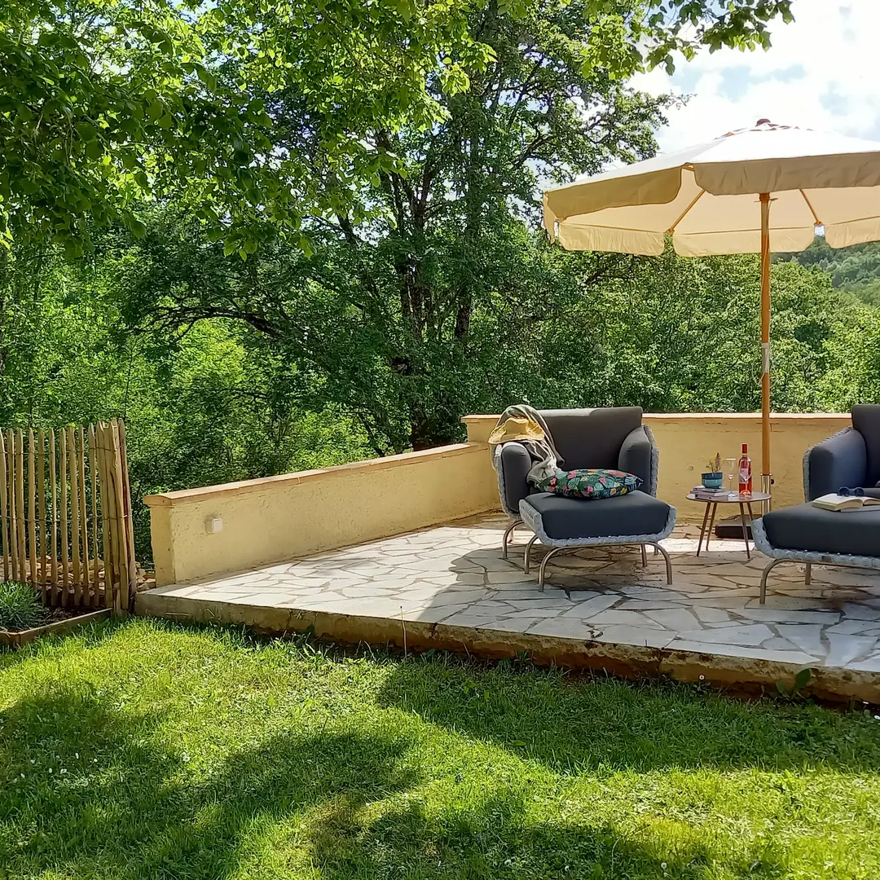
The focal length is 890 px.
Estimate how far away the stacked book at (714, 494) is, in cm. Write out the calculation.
Edges: (690, 491), (738, 496)
Physical span ~ 28.0 cm
Apparent span = sqrt((738 - 690)**2 + (496 - 491)**2) = 48 px
Distance = focal length * physical span / apparent span = 890 * 28.0 / 48 = 519.2 cm
